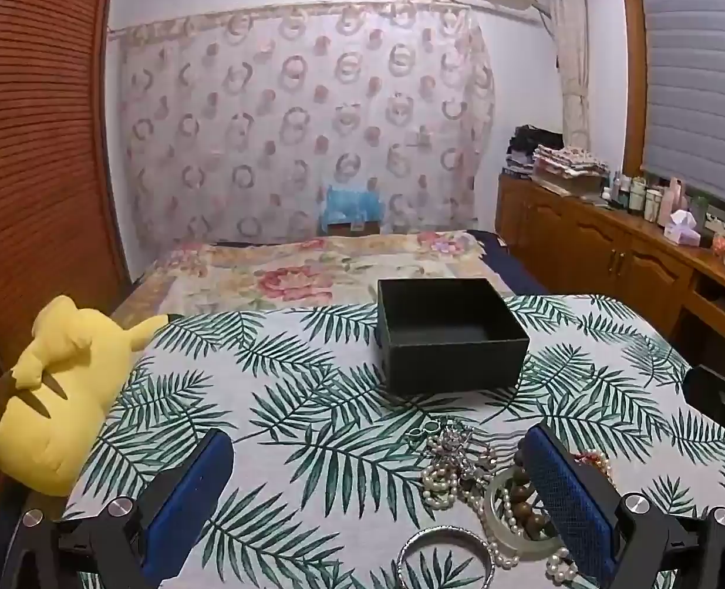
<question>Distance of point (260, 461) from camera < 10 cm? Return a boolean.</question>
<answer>false</answer>
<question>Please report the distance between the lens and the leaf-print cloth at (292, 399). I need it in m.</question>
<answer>approximately 0.315 m</answer>
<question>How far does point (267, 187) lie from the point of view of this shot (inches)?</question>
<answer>approximately 81.3 in</answer>
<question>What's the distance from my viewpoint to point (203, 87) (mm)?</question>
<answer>approximately 1733 mm</answer>
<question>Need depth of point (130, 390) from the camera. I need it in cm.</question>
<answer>approximately 31.4 cm</answer>
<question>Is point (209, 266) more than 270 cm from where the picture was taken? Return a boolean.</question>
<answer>false</answer>
